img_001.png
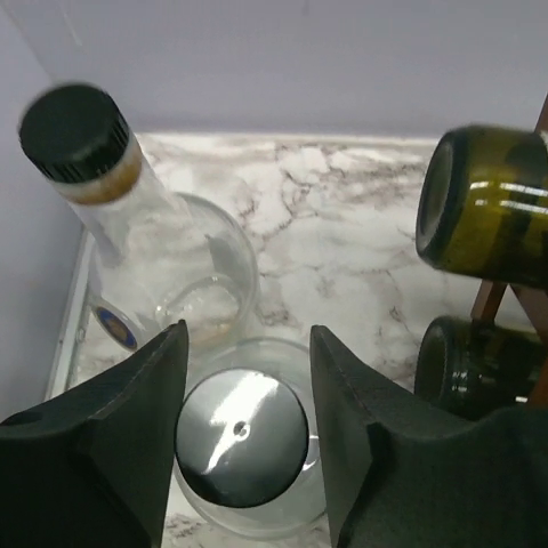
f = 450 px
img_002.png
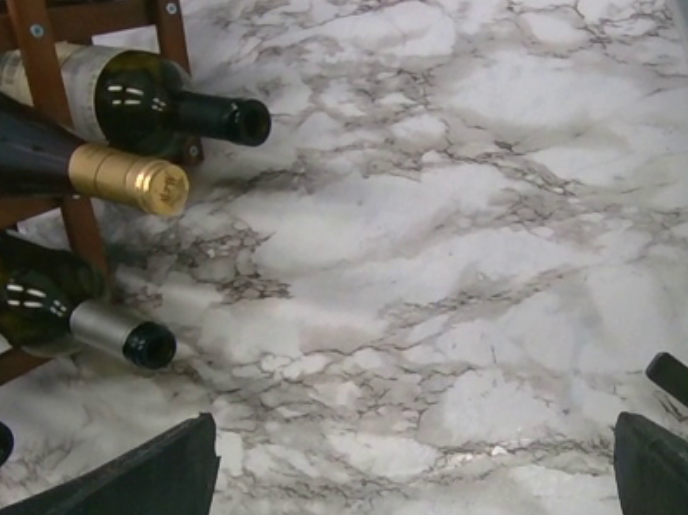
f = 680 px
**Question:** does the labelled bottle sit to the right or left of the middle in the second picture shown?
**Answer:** Left

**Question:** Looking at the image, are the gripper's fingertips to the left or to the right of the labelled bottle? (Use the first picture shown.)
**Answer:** Left

